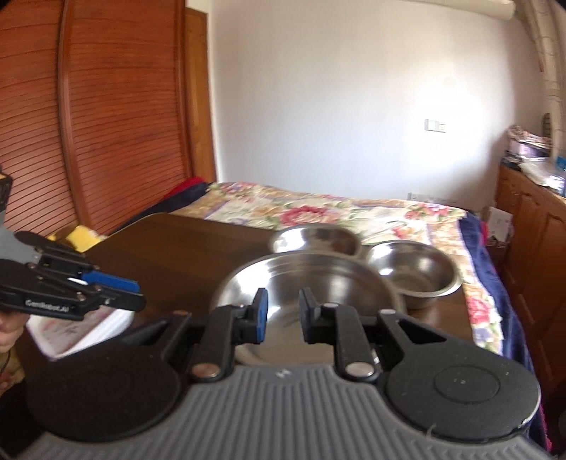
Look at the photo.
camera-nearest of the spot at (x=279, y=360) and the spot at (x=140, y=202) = spot at (x=279, y=360)
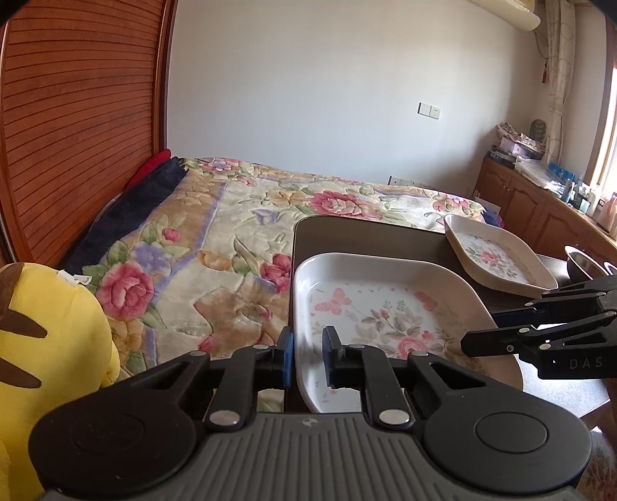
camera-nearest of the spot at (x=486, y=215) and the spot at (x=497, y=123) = spot at (x=486, y=215)
